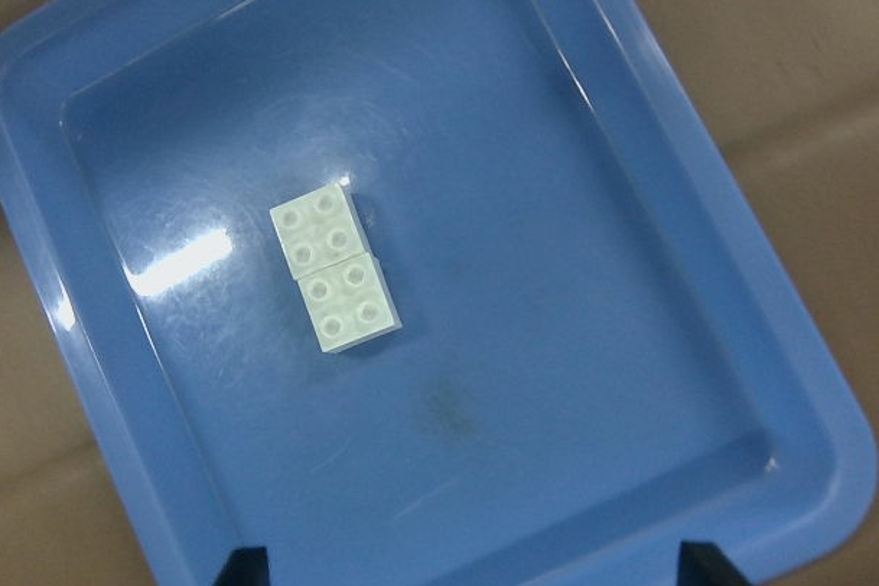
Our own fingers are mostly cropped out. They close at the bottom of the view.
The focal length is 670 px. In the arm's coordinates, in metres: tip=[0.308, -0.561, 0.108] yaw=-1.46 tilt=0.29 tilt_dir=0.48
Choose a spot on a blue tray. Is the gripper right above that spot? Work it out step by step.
Blue tray: pixel (608, 383)
Where the gripper would land: (481, 501)
Error right in the image ≈ 0.054 m
Error up in the image ≈ 0.047 m
Image right, in the arm's axes = (cos(yaw), sin(yaw)) = (cos(-1.46), sin(-1.46)) = (0.111, -0.994)
Image up, in the arm's axes = (-sin(yaw), cos(yaw)) = (0.994, 0.111)
Move = error right × image right + error up × image up = 0.054 × (0.111, -0.994) + 0.047 × (0.994, 0.111) = (0.053, -0.048) m
Target = tip + move = (0.308, -0.561) + (0.053, -0.048) = (0.361, -0.609) m
Length of the move = √(0.053² + (-0.048)²) = 0.072 m
Lined up (within 0.02 m)? 0.072 ≥ 0.02, so no
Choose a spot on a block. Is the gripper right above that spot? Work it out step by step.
Block: pixel (319, 230)
Where the gripper would land: (481, 501)
Error right in the image ≈ -0.062 m
Error up in the image ≈ 0.112 m
Image right, in the arm's axes = (cos(yaw), sin(yaw)) = (cos(-1.46), sin(-1.46)) = (0.111, -0.994)
Image up, in the arm's axes = (-sin(yaw), cos(yaw)) = (0.994, 0.111)
Move = error right × image right + error up × image up = -0.062 × (0.111, -0.994) + 0.112 × (0.994, 0.111) = (0.104, 0.074) m
Target = tip + move = (0.308, -0.561) + (0.104, 0.074) = (0.412, -0.487) m
Length of the move = √(0.104² + 0.074²) = 0.128 m
Lined up (within 0.02 m)? 0.128 ≥ 0.02, so no
